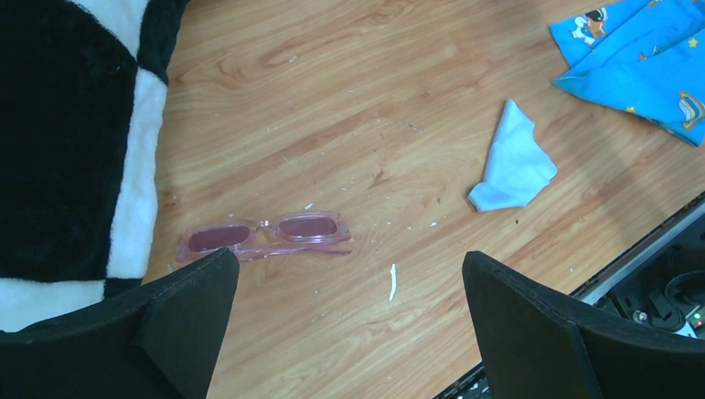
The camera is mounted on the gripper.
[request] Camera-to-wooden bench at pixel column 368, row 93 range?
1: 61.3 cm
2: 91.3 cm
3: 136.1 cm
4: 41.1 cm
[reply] 4: 41.1 cm
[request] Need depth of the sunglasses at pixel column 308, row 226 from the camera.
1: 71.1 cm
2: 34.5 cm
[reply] 2: 34.5 cm
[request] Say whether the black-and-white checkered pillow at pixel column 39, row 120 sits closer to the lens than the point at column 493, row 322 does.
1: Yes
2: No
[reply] 2: No
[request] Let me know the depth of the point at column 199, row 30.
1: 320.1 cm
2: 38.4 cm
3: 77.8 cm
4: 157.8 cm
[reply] 2: 38.4 cm
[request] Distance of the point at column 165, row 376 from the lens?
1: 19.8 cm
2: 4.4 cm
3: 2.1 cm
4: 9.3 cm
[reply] 4: 9.3 cm
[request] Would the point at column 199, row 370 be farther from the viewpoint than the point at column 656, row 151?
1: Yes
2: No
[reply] 2: No
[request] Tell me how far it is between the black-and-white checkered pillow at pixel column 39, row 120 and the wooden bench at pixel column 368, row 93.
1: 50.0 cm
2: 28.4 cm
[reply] 2: 28.4 cm
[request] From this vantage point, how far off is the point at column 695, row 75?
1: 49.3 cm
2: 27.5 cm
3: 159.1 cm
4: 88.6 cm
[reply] 1: 49.3 cm
